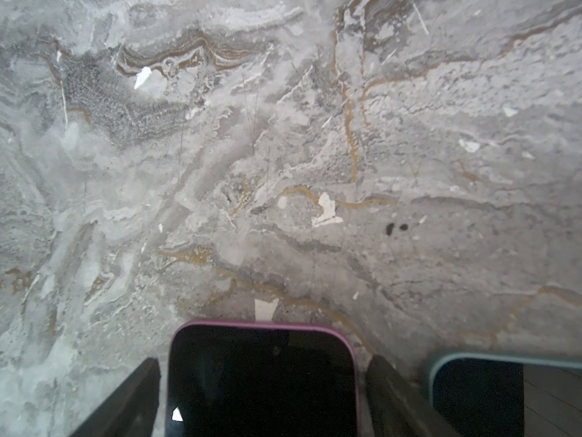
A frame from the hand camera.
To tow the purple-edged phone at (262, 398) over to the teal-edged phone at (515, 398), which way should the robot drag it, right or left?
right
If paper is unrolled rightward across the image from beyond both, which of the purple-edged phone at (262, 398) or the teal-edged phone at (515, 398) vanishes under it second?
the teal-edged phone
